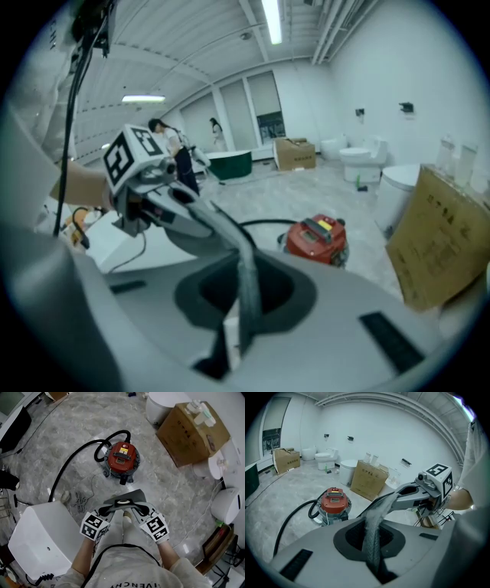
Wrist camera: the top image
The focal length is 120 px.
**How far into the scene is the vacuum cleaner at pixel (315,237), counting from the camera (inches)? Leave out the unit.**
15.5

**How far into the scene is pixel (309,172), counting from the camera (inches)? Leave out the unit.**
78.9

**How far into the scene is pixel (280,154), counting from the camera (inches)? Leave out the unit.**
87.3

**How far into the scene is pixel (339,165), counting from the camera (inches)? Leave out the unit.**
77.9

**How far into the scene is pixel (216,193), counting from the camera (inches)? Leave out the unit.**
84.8

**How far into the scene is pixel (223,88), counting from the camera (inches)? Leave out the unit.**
112.1

